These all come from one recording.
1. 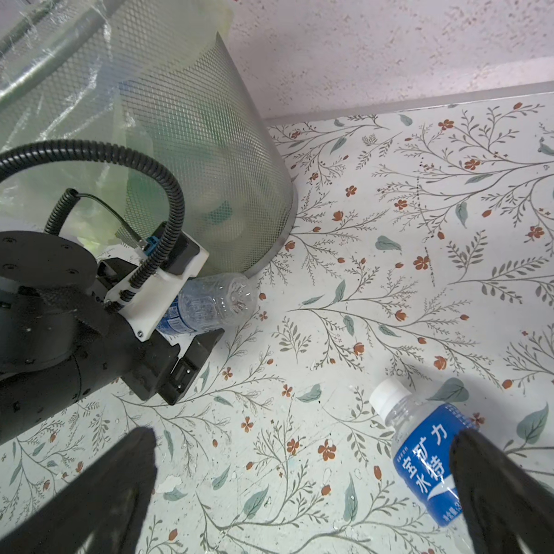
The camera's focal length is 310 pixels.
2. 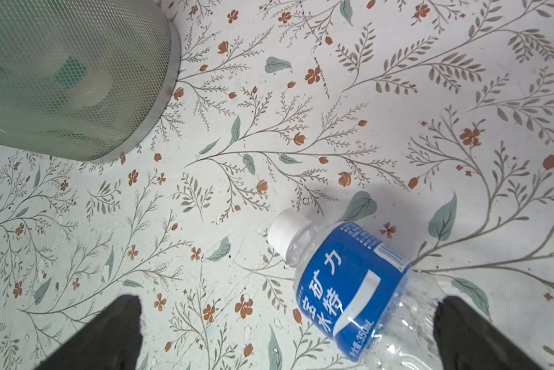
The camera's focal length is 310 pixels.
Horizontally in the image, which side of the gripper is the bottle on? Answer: Right
